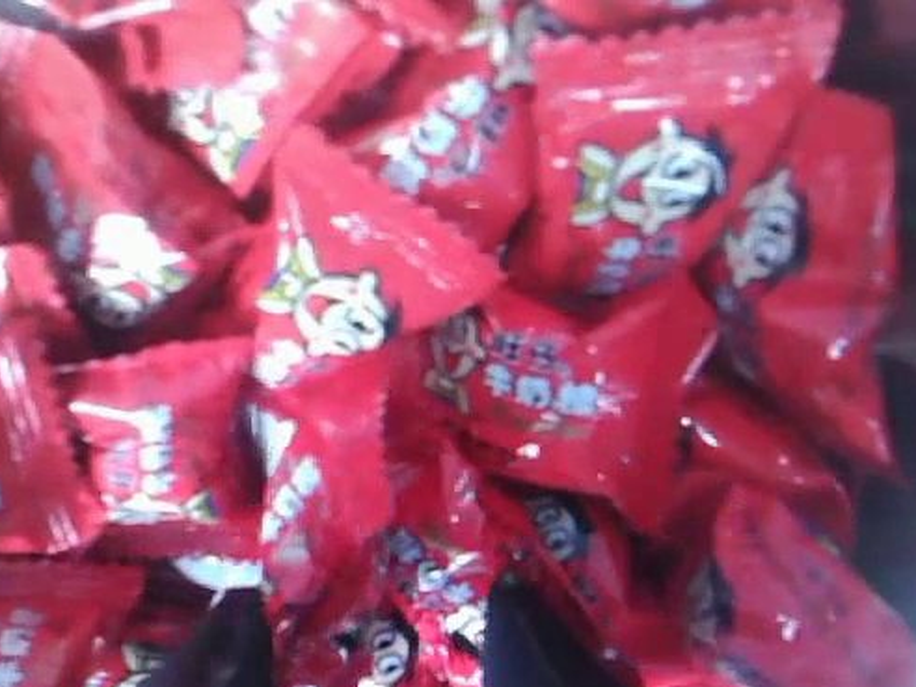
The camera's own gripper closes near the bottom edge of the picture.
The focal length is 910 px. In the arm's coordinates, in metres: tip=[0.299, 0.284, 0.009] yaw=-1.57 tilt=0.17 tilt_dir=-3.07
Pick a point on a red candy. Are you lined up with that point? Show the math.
Red candy: pixel (801, 269)
Spot straight below the gripper: (382, 651)
Error right in the image ~ 0.043 m
Error up in the image ~ 0.053 m
Image right, in the arm's axes = (cos(yaw), sin(yaw)) = (cos(-1.57), sin(-1.57)) = (0.001, -1.000)
Image up, in the arm's axes = (-sin(yaw), cos(yaw)) = (1.000, 0.001)
Move = error right * image right + error up * image up = 0.043 * (0.001, -1.000) + 0.053 * (1.000, 0.001) = (0.053, -0.043) m
Target = tip + move = (0.299, 0.284) + (0.053, -0.043) = (0.352, 0.241) m
Distance to move = sqrt(0.053**2 + (-0.043)**2) = 0.068 m
Lined up (within 0.02 m)? 0.068 >= 0.02, so no
